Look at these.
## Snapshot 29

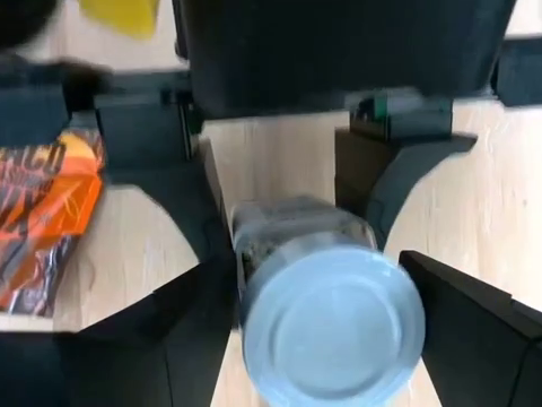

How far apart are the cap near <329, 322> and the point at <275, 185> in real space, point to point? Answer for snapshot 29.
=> 12 centimetres
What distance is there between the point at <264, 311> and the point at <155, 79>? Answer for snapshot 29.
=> 7 centimetres
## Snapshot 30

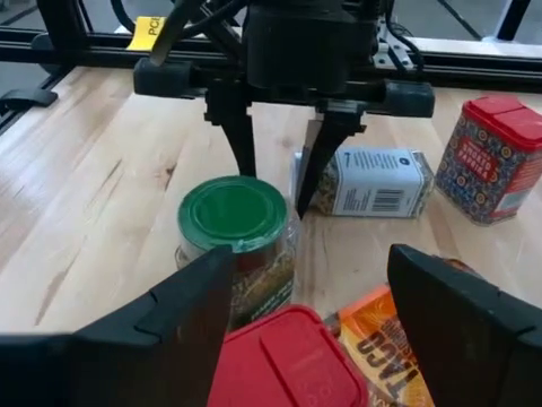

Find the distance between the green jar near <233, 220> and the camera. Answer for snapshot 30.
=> 14 centimetres
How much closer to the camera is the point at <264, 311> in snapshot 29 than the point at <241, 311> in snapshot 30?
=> 8 centimetres
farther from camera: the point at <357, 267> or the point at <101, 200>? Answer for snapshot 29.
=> the point at <101, 200>
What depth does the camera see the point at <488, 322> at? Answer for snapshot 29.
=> 6 centimetres
